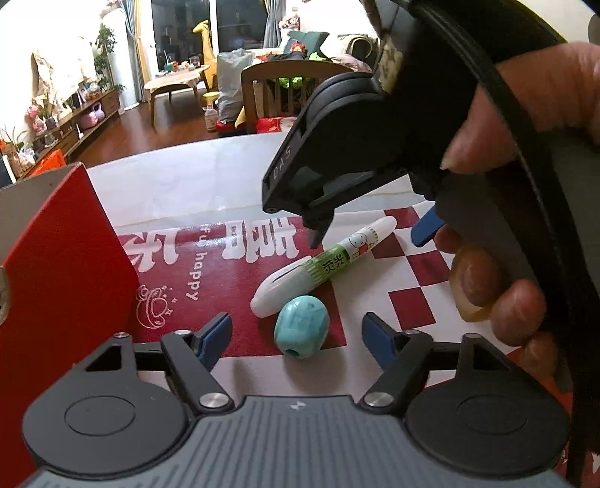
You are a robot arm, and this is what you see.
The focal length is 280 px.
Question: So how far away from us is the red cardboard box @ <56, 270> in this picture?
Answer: 10.2 cm.

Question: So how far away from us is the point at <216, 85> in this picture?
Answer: 362.9 cm.

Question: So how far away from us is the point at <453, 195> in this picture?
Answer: 8.6 cm.

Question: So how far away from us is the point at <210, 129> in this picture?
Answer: 231.6 cm.

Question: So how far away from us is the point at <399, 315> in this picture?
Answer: 17.9 cm.

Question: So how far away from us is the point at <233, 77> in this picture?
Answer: 188.2 cm.

